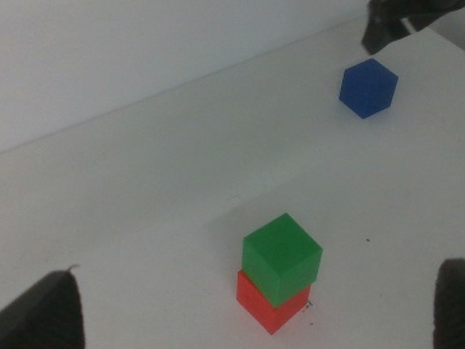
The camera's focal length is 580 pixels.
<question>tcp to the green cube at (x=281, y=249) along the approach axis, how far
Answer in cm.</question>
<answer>32.8 centimeters</answer>
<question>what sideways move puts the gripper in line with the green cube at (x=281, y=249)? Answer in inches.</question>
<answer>right by 1.2 inches</answer>
